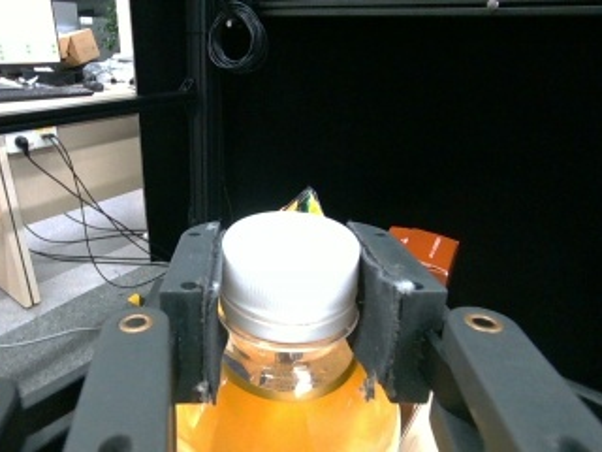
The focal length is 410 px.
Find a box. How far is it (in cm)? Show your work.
Pixel: (79, 51)
Edge pixels: (61, 52), (96, 43)
Apparent span = √((96 - 61)² + (52 - 43)²) = 36 px
Physical span ≈ 14.1 cm
Distance = focal length × physical span / apparent span = 410 × 14.1 / 36 = 160.6 cm
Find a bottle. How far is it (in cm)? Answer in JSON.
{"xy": [296, 403], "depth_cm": 7.7}
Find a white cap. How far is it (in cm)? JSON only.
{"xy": [296, 311], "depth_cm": 7.6}
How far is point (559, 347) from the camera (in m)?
0.97
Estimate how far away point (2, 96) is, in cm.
131.4
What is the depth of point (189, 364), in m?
0.08
